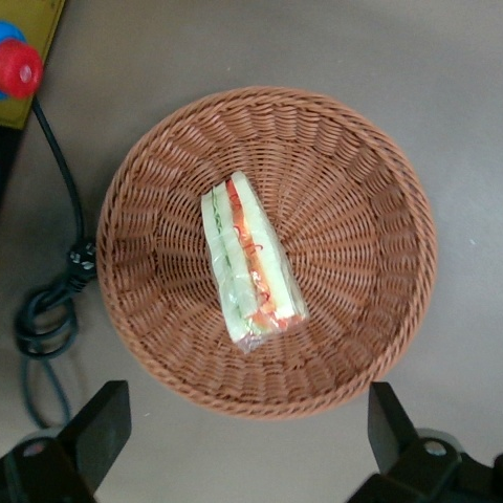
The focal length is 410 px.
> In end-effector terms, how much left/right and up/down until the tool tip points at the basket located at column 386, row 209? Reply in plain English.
I'd say 10.6 centimetres to the right and 6.1 centimetres up.
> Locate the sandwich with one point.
column 248, row 262
